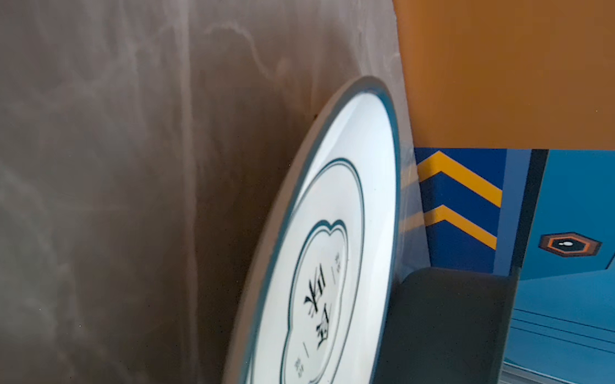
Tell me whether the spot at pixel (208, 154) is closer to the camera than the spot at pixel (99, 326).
no
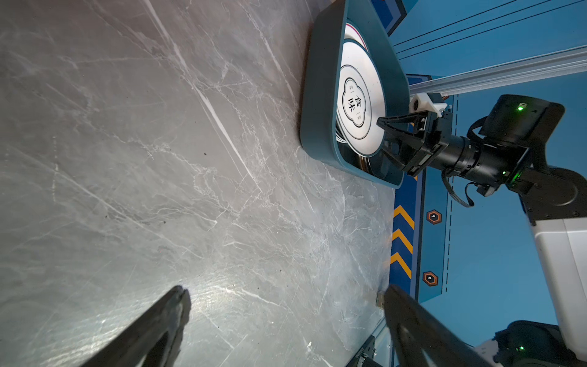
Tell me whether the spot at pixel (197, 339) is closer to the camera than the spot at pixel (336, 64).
yes
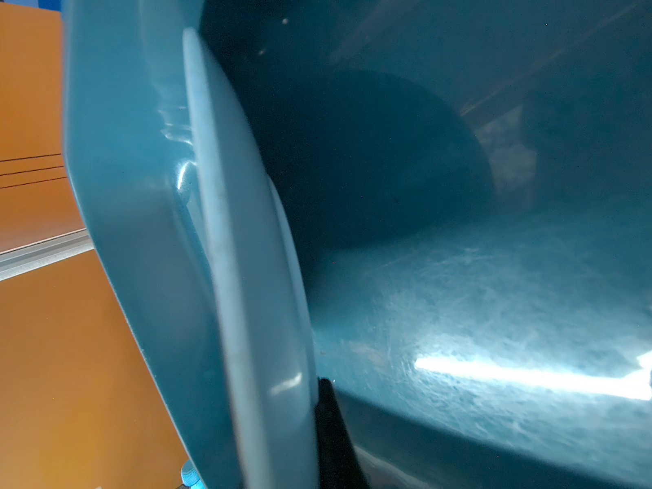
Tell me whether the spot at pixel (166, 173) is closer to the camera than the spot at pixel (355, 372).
no
